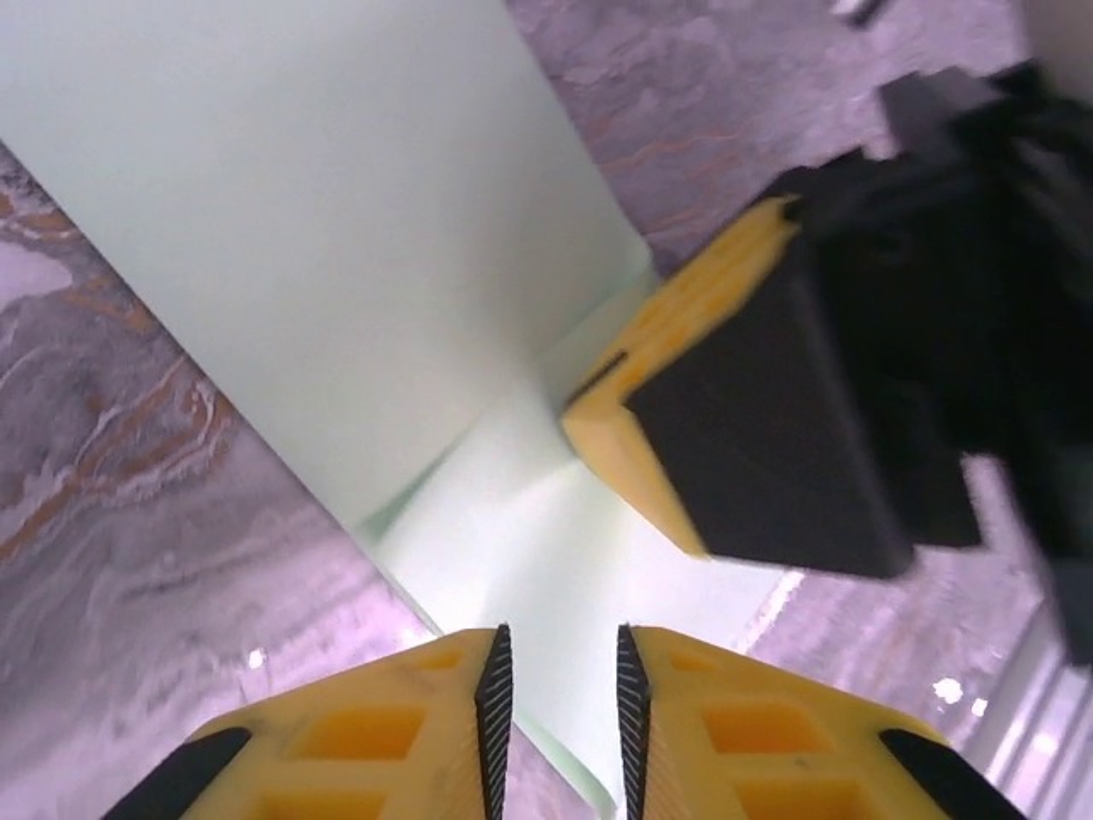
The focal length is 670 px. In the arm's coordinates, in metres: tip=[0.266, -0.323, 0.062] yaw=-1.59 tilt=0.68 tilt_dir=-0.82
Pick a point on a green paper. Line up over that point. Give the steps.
Green paper: at (342, 207)
Spot straight below the gripper: (437, 583)
Gap right in the image: about -0.019 m
Gap up in the image: about 0.074 m
Image right, in the arm's axes = (cos(yaw), sin(yaw)) = (cos(-1.59), sin(-1.59)) = (-0.019, -1.000)
Image up, in the arm's axes = (-sin(yaw), cos(yaw)) = (1.000, -0.019)
Move = gap right * image right + gap up * image up = -0.019 * (-0.019, -1.000) + 0.074 * (1.000, -0.019) = (0.074, 0.018) m
Goal = tip + move = (0.266, -0.323) + (0.074, 0.018) = (0.340, -0.305) m
Distance to move = sqrt(0.074^2 + 0.018^2) = 0.076 m
Already lined up (within 0.02 m)? 0.076 >= 0.02, so no
